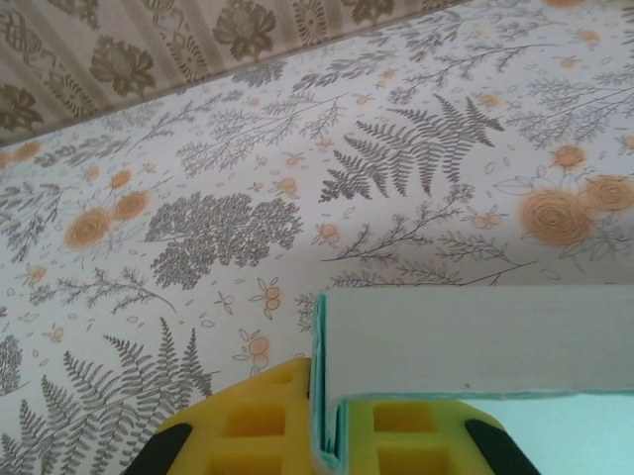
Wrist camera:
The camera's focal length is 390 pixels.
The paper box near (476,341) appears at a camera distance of 2.8 in.
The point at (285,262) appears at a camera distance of 10.9 in.
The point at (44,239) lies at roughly 13.2 in from the camera.
